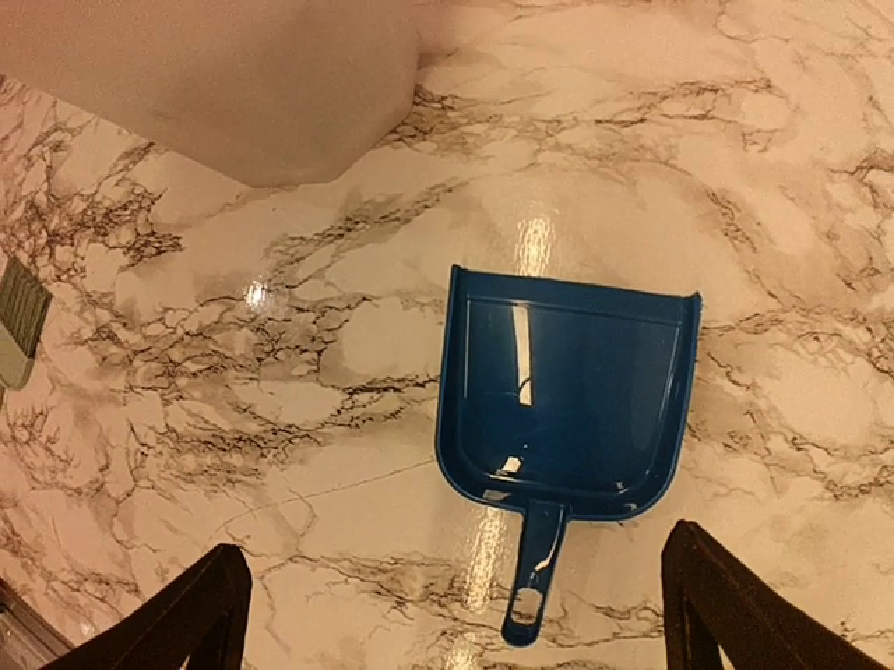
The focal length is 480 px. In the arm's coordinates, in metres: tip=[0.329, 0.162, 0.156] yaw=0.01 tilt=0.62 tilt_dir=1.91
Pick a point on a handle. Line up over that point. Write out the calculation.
Handle: at (548, 517)
Spot straight below the gripper: (504, 472)
Error right in the image ≈ 0.022 m
Error up in the image ≈ -0.020 m
Image right, in the arm's axes = (cos(yaw), sin(yaw)) = (cos(0.01), sin(0.01)) = (1.000, 0.010)
Image up, in the arm's axes = (-sin(yaw), cos(yaw)) = (-0.010, 1.000)
Move = error right · image right + error up · image up = 0.022 · (1.000, 0.010) + (-0.020) · (-0.010, 1.000) = (0.022, -0.020) m
New position = tip + move = (0.329, 0.162) + (0.022, -0.020) = (0.351, 0.142) m
Distance to move = √(0.022² + (-0.020)²) = 0.030 m
Already lined up (within 0.02 m)? 0.030 ≥ 0.02, so no
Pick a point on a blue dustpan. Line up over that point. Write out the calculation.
Blue dustpan: at (566, 377)
Spot straight below the gripper: (504, 472)
Error right in the image ≈ 0.031 m
Error up in the image ≈ 0.047 m
Image right, in the arm's axes = (cos(yaw), sin(yaw)) = (cos(0.01), sin(0.01)) = (1.000, 0.010)
Image up, in the arm's axes = (-sin(yaw), cos(yaw)) = (-0.010, 1.000)
Move = error right · image right + error up · image up = 0.031 · (1.000, 0.010) + 0.047 · (-0.010, 1.000) = (0.031, 0.047) m
New position = tip + move = (0.329, 0.162) + (0.031, 0.047) = (0.360, 0.209) m
Distance to move = √(0.031² + 0.047²) = 0.056 m
Already lined up (within 0.02 m)? 0.056 ≥ 0.02, so no
